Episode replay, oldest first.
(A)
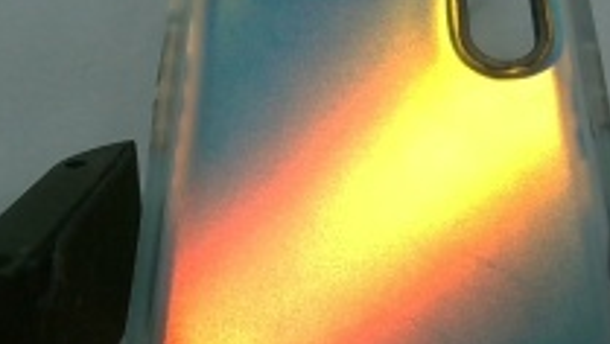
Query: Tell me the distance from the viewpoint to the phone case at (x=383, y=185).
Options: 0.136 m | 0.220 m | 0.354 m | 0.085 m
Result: 0.085 m
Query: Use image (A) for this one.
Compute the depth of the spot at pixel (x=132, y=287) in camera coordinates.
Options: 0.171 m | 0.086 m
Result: 0.086 m
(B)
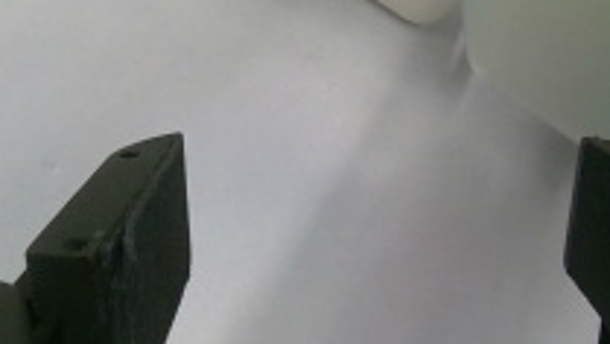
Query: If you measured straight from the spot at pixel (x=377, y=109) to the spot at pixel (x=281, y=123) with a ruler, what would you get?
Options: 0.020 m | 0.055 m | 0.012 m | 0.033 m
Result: 0.055 m
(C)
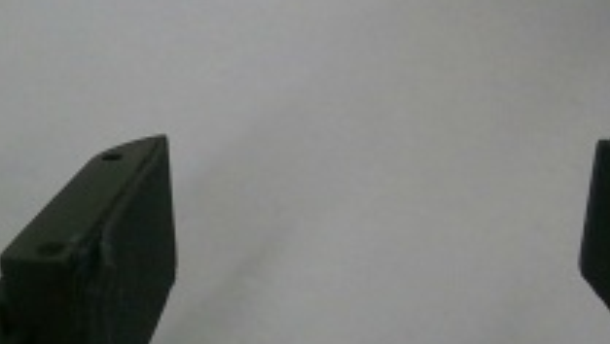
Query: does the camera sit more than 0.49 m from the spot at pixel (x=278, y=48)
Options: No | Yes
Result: No
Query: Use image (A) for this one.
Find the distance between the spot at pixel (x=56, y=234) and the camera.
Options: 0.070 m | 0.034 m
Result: 0.070 m
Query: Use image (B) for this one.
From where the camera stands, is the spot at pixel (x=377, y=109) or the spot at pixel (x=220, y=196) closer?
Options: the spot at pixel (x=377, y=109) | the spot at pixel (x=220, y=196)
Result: the spot at pixel (x=220, y=196)
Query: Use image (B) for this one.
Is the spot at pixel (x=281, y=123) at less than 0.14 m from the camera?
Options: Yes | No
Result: No
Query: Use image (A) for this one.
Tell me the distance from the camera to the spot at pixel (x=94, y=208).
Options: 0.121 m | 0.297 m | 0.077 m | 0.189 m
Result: 0.077 m
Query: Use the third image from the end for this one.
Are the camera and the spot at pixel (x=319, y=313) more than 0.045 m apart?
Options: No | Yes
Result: Yes
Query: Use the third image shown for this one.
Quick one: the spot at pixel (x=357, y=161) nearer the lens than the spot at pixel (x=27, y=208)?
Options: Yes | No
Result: No
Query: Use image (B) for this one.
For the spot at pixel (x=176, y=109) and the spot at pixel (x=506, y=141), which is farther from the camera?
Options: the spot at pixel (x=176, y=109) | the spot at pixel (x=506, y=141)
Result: the spot at pixel (x=506, y=141)
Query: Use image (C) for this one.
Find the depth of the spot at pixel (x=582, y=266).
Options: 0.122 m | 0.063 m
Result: 0.122 m
